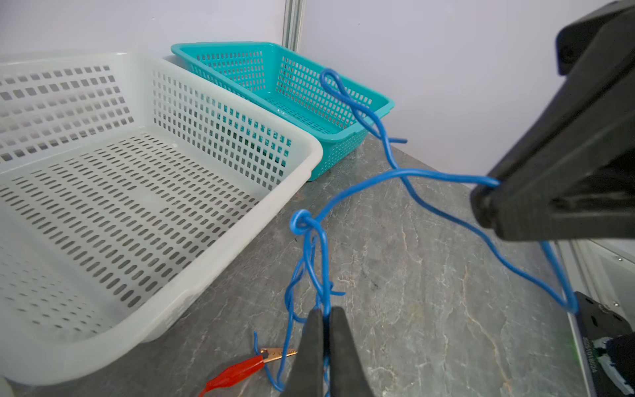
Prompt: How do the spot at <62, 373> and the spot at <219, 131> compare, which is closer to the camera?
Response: the spot at <62, 373>

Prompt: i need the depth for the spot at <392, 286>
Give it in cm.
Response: 27.8 cm

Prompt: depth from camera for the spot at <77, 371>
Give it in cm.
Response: 9.5 cm

